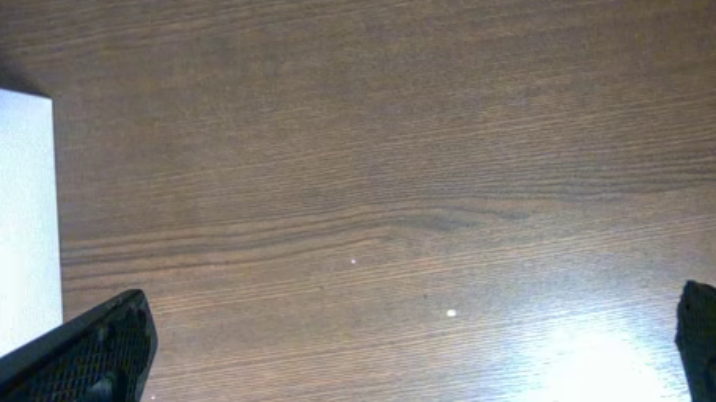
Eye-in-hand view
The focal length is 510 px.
How much further along its pointing direction must the tool tip go to reach the level of the box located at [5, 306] (mm)?
Answer: 159mm.
How far should you strafe to line up with the box (mm)?
Answer: Left 237mm.
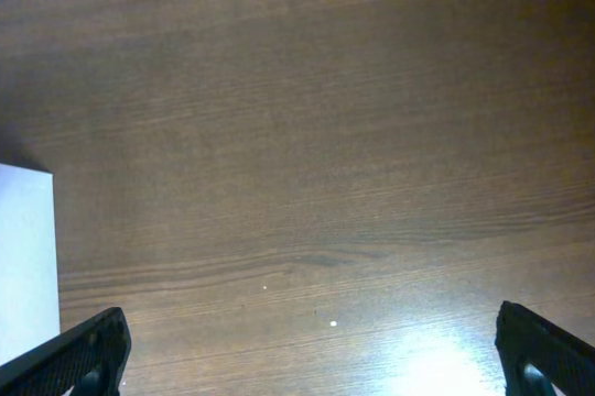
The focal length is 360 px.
How much further along its pointing direction must the tool tip go to reach the level of the box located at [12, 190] (mm)?
Answer: 211mm.
How far should you strafe to line up with the box (mm)?
Answer: Left 253mm.
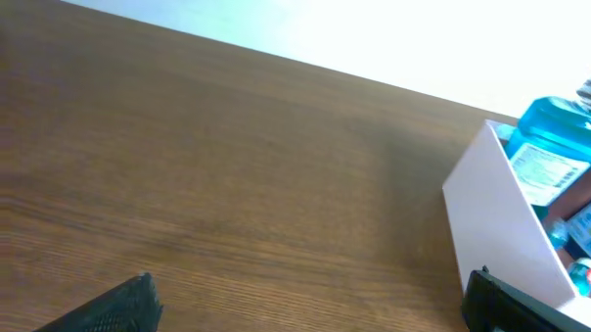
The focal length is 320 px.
How much further along its pointing direction must the tool tip go to reach the level of the teal mouthwash bottle located at [570, 132] (mm)?
Answer: 177mm.
How far should you strafe to line up with the teal mouthwash bottle located at [570, 132] (mm)?
Answer: Right 211mm.
